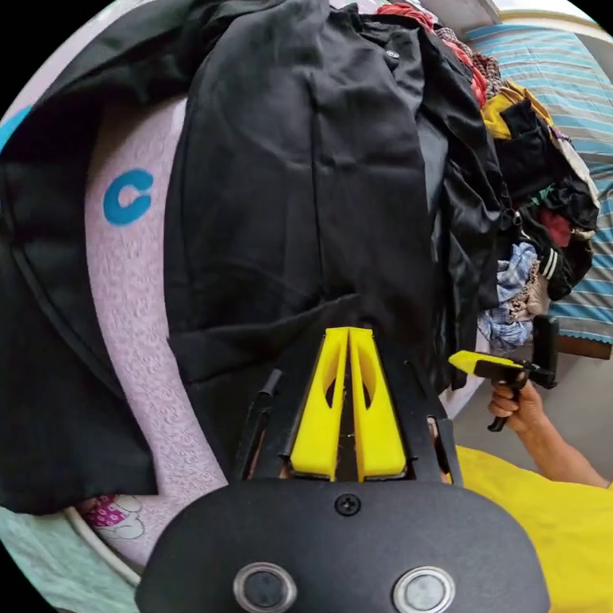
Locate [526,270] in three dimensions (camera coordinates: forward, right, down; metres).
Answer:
(0.469, 0.652, -0.134)

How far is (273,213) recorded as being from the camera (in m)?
0.18

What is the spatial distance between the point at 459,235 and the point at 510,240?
0.37 m

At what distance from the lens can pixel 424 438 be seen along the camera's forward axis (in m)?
0.06

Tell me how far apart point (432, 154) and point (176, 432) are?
0.47 metres

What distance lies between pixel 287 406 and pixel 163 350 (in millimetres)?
119

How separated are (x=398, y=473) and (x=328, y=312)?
6.40 inches

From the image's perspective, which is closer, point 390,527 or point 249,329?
point 390,527

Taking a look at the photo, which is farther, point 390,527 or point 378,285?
point 378,285

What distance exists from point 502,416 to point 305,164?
1.278ft

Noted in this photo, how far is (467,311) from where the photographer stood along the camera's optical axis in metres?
0.37

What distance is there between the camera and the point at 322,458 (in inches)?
2.27

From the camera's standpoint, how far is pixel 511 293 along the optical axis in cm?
50.1

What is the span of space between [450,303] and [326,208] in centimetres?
30.0

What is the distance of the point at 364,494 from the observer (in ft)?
0.14

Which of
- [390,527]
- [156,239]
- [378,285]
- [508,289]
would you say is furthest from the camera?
[508,289]

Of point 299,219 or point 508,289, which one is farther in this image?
point 508,289

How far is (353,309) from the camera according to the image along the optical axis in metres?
0.22

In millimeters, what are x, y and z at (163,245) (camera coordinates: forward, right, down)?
(141, -100, -44)

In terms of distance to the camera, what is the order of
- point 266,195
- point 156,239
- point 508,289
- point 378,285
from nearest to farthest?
point 156,239
point 266,195
point 378,285
point 508,289

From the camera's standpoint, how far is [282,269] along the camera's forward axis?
19.1 cm

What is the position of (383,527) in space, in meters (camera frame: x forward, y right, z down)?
(0.033, 0.016, 0.050)

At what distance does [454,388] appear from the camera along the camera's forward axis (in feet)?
1.28
